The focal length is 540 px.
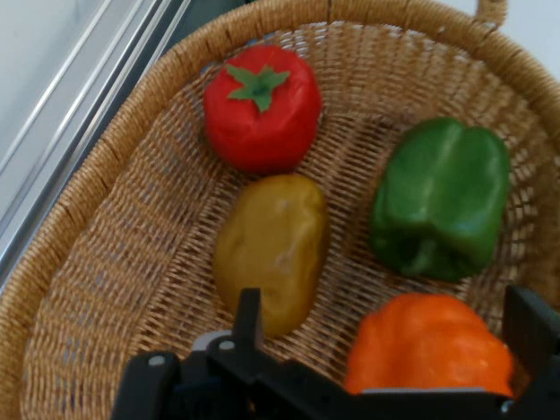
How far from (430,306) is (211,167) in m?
0.179

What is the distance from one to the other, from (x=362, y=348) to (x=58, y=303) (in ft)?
0.542

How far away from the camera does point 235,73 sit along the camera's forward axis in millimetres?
319

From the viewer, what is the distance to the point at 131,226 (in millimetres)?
334

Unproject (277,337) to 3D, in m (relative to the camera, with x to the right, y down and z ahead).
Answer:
(-0.002, 0.075, 0.319)

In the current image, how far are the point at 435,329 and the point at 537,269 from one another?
88 millimetres

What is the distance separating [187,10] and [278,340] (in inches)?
15.12

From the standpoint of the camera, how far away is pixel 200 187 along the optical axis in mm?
361

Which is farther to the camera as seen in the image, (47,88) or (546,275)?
(47,88)

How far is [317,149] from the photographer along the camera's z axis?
0.367 metres

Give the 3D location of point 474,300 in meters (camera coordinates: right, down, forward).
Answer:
(0.112, 0.052, 0.314)

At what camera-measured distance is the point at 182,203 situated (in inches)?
13.96

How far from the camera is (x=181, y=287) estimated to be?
0.337 meters

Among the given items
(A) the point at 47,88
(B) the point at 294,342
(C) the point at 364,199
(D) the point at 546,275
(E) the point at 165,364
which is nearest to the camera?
(E) the point at 165,364

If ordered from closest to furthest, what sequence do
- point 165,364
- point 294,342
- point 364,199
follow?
point 165,364, point 294,342, point 364,199

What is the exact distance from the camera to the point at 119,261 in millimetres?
331

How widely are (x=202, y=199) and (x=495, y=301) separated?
0.190 m

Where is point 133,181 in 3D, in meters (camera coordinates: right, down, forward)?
(-0.089, -0.017, 0.330)

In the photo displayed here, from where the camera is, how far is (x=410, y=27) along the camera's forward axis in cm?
33.9

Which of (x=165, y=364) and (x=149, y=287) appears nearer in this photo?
(x=165, y=364)

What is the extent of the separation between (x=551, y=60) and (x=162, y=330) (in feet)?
1.116

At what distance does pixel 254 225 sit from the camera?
290mm

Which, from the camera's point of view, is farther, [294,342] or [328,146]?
[328,146]
